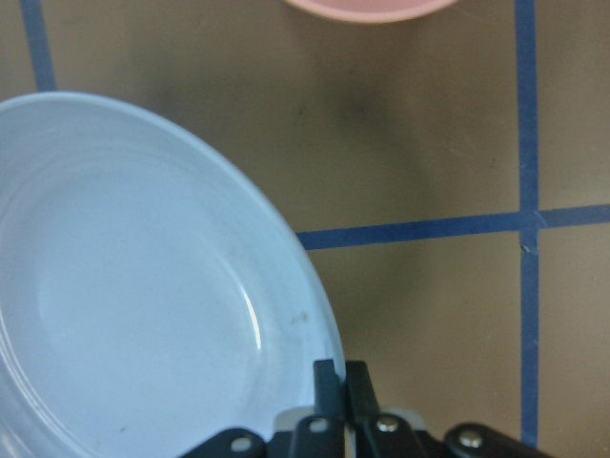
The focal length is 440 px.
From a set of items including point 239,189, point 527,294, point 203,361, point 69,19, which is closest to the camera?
point 239,189

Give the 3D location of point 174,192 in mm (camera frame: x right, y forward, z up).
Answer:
(-49, 166, 14)

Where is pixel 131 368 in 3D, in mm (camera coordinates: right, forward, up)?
(-73, 184, -58)

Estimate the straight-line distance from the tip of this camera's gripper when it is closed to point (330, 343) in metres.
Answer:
0.016

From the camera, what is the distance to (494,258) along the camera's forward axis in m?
0.237

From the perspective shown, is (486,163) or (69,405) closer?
(69,405)

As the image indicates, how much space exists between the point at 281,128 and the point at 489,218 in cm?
11.8

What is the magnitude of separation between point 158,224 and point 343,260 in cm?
10.2

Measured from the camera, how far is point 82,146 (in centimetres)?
15.8

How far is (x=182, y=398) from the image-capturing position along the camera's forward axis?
186mm

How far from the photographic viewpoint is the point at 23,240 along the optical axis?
17.3cm

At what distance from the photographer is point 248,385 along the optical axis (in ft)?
0.604

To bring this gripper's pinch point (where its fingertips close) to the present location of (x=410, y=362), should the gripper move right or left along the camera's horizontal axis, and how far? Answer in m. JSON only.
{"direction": "right", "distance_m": 0.046}

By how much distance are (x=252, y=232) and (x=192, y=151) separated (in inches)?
1.43

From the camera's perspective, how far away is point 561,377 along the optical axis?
0.249 m

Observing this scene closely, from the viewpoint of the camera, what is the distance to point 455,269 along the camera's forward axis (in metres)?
0.237

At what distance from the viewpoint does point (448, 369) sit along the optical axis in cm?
24.8

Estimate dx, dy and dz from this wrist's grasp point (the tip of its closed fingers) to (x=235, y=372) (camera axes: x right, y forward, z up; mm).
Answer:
(-41, 23, -2)

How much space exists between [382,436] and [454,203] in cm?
15.0

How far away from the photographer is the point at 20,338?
0.184 meters

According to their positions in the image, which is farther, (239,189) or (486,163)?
(486,163)

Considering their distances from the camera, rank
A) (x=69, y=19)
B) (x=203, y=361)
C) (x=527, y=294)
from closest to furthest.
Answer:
(x=203, y=361) < (x=69, y=19) < (x=527, y=294)

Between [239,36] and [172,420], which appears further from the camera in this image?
[239,36]

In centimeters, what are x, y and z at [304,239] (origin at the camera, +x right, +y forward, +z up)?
(-0.1, 23.2, -0.6)

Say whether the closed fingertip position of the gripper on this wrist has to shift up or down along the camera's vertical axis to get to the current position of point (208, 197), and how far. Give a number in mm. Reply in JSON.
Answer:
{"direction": "up", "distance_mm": 69}

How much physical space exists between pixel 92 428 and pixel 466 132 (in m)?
0.224

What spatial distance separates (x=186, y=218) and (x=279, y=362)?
0.225 ft
